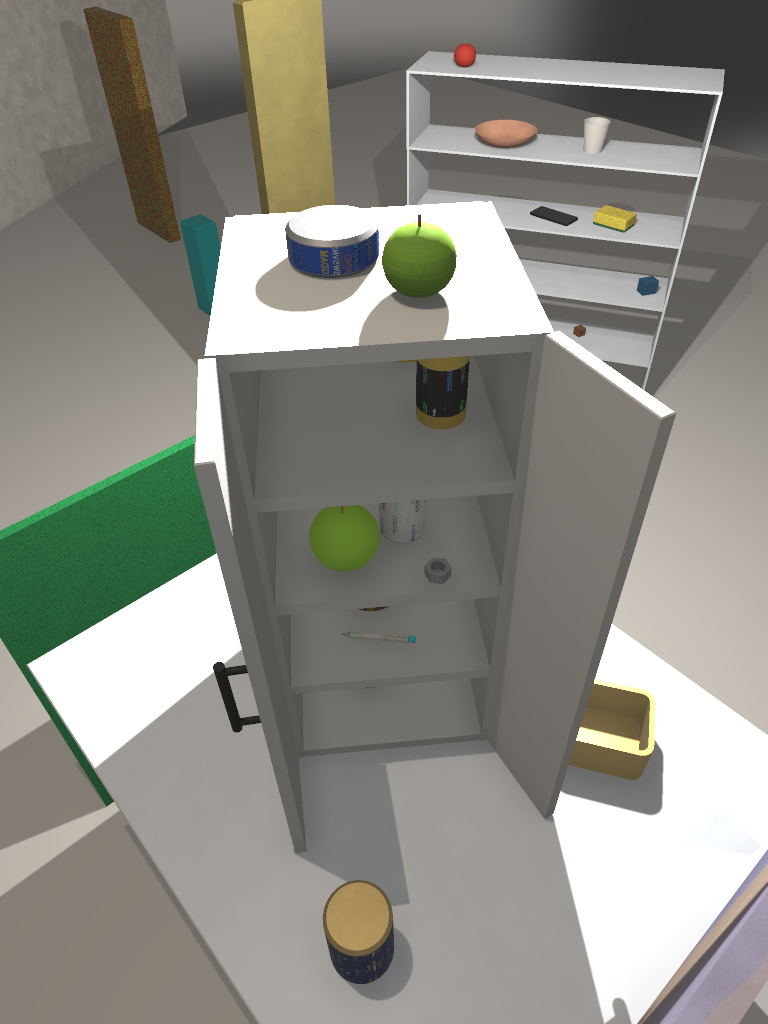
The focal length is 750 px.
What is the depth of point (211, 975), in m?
1.449
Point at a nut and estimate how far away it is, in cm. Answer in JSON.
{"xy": [437, 575], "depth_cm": 81.5}
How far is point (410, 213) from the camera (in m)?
0.775
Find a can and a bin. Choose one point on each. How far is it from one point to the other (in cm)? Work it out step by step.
Can: at (332, 241), depth ≈ 65.3 cm
Bin: at (618, 726), depth ≈ 105.5 cm
Difference in the image plane ≈ 65.4 cm
Depth difference = 105.5 - 65.3 = 40.2 cm
Straight-line distance = √(difference in the image plane² + depth difference²) = √(65.4² + 40.2²) = 76.8 cm
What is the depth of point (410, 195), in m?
2.424
